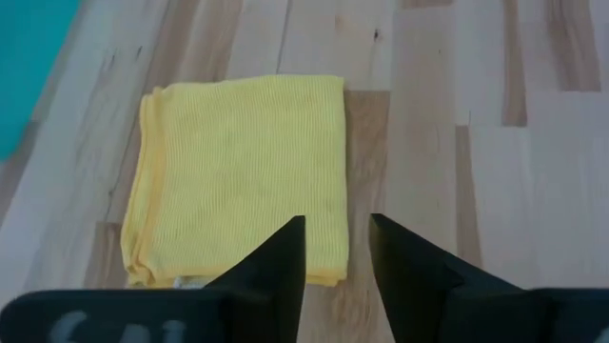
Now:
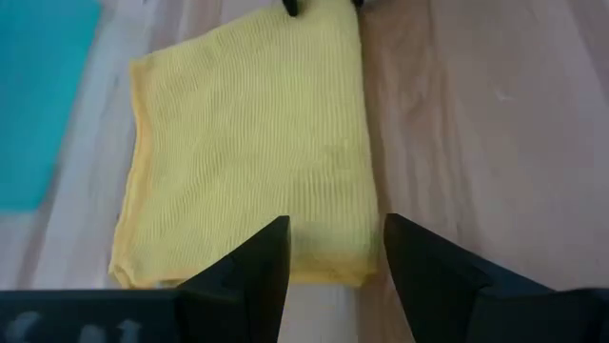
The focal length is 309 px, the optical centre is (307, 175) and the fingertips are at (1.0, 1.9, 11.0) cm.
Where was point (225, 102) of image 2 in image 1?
[238, 141]
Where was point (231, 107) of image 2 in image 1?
[243, 146]
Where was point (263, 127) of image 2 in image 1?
[270, 167]
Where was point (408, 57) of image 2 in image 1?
[367, 143]
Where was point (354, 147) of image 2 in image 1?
[337, 193]
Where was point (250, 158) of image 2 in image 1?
[259, 189]
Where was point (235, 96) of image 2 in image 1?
[246, 139]
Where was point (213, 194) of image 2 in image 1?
[226, 213]
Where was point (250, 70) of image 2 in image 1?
[260, 120]
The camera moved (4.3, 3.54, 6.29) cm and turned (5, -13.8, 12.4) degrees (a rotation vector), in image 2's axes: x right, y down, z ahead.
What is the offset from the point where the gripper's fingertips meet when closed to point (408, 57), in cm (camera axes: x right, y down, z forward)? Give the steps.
Match in image 1: (367, 143)
Lens distortion: small
Without the rotation = (367, 143) rotated by (-5, 13.8, -12.4) degrees = (442, 147)
Disparity in y = 147 − 57 = 90 px
Pixels from centre = 147 − 175 = -28 px
Depth = (focal length × move down − pixels from centre × move ahead) ÷ disparity = (309 × 3.54 − (-28) × 6.29) ÷ 90 = (1093.86 − (-176.12)) ÷ 90 = 1269.98 ÷ 90 = 14.1 cm
Right of the camera = (x − centre x) × depth ÷ focal length = (408 − 307) × 14.1 ÷ 309 = 4.6 cm
Down from the camera = (y − centre y) × depth ÷ focal length = (57 − 175) × 14.1 ÷ 309 = -5.4 cm
Offset = (right, down, depth) − fingertips = (4.6, -5.4, 14.1) − (1.0, 1.9, 11.0) = (3.6, -7.3, 3.1) cm
Is that point where the fingertips would close? no
